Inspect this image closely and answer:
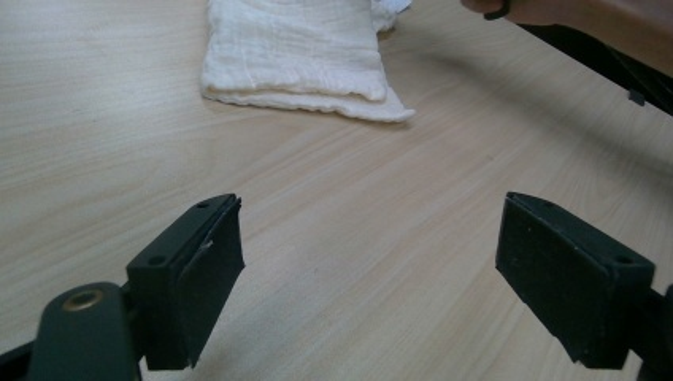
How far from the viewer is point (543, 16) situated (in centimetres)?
29.6

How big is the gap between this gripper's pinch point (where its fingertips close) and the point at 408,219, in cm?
8.8

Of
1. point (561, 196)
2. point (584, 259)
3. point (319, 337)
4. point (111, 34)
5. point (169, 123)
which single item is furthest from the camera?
point (561, 196)

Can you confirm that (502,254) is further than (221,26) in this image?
No

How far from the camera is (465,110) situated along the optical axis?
302 millimetres

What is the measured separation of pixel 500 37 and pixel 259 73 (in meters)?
0.403

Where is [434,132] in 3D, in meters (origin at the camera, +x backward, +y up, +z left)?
(-0.263, 0.045, -0.074)

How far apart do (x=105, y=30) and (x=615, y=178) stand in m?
0.418

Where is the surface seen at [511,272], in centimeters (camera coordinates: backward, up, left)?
(-9.2, -2.2, -4.7)

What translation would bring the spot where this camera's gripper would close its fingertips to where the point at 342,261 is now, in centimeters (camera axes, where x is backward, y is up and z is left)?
(-5.2, -2.6, 0.7)

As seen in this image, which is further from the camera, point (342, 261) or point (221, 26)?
point (221, 26)

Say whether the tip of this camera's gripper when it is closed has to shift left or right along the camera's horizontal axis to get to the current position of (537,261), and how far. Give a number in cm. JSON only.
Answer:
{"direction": "right", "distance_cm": 3.8}

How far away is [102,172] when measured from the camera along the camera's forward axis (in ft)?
0.521

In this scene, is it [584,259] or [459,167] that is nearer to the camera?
[584,259]

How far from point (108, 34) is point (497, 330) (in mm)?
293

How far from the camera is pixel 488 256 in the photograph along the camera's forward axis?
195mm

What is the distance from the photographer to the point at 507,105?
33.4cm

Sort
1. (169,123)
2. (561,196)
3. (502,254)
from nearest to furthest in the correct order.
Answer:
(502,254) < (169,123) < (561,196)

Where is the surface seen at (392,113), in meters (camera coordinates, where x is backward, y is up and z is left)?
(-0.258, 0.058, -0.042)

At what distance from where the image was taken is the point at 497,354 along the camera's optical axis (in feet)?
0.515

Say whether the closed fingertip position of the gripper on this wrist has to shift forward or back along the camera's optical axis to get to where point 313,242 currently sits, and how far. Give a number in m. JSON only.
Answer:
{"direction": "forward", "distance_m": 0.054}

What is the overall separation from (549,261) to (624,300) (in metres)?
0.015

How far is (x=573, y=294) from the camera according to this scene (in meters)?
0.071

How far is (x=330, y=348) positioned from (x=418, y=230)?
8.3 cm

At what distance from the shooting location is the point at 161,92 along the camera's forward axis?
0.205 metres

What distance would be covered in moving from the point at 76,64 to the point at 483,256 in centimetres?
26.0

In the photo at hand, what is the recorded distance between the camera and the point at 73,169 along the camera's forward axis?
15.6cm
